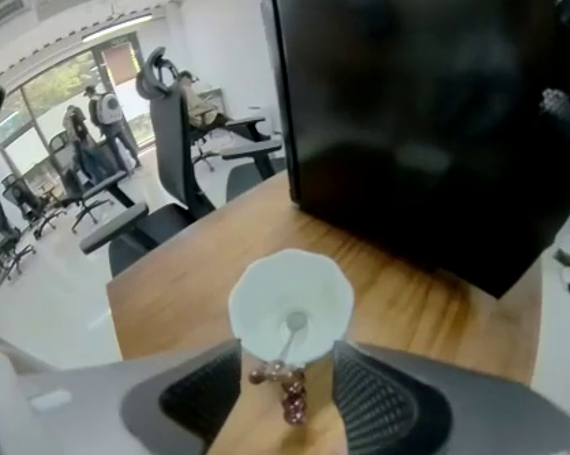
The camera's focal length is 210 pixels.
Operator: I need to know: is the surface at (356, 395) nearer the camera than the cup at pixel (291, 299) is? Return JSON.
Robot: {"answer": true}
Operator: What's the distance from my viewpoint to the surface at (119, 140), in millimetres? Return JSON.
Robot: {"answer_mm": 2762}
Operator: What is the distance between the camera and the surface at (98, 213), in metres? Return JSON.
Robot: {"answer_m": 2.406}
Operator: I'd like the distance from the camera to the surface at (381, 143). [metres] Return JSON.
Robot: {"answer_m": 0.212}
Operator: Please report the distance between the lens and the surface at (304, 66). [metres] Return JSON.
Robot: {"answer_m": 0.218}
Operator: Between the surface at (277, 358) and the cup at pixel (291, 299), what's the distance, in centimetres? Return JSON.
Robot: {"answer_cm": 7.4}
